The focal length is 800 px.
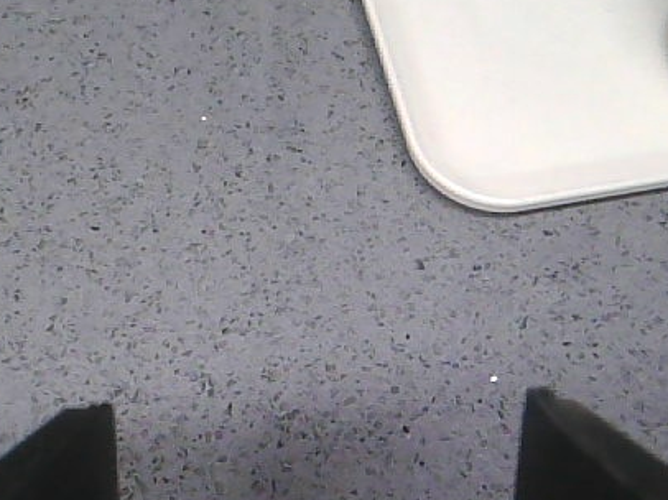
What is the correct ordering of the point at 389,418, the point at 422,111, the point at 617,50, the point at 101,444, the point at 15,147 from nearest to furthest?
the point at 101,444
the point at 389,418
the point at 15,147
the point at 422,111
the point at 617,50

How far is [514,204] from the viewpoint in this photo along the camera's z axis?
0.958 feet

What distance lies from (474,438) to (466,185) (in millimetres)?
92

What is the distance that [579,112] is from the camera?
0.322m

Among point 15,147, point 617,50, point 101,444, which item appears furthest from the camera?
point 617,50

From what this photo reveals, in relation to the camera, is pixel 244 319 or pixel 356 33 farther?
pixel 356 33

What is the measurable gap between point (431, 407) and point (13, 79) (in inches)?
7.74

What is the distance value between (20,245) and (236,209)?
74 millimetres

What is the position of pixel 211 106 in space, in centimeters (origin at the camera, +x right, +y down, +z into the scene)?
(-4.7, -5.5, 30.9)

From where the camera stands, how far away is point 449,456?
0.836 feet

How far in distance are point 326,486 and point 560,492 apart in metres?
0.152

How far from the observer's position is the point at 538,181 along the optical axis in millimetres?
305

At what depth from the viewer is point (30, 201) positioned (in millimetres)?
283

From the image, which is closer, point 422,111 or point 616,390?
point 616,390

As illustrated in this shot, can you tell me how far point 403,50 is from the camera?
0.329 meters

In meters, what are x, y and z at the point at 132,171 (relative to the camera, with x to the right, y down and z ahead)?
(-0.073, -0.028, 0.292)

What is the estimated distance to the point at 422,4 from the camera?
1.120 ft

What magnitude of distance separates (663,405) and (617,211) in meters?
0.074

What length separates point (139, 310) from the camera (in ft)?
0.878

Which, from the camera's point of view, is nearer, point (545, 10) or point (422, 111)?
point (422, 111)

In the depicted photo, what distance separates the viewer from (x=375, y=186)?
0.299 m

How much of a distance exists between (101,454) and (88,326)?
16.2cm

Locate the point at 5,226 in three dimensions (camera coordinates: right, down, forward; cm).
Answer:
(-11.3, -0.8, 27.8)
